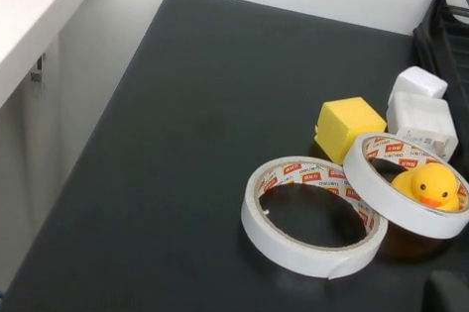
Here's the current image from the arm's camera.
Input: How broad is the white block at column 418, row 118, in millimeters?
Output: 61 millimeters
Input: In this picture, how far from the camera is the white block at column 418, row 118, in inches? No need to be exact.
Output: 19 inches
